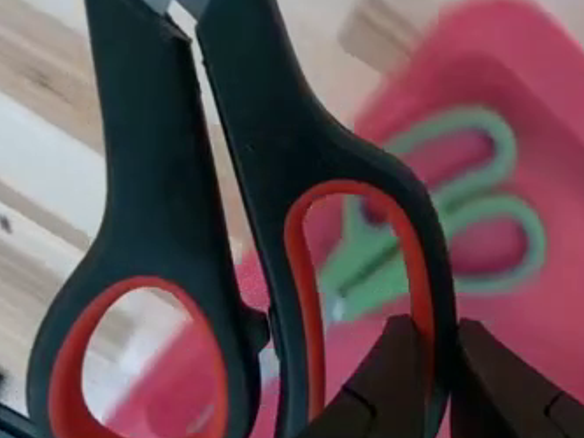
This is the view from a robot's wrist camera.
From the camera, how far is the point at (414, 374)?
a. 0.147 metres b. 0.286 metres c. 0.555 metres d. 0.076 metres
d.
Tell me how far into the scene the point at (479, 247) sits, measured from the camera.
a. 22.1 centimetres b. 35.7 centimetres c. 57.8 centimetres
a.
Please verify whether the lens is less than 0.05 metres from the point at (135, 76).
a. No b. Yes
a.
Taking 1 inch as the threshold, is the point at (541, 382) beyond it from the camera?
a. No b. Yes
b.
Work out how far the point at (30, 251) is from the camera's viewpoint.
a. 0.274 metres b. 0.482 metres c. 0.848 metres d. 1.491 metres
a.
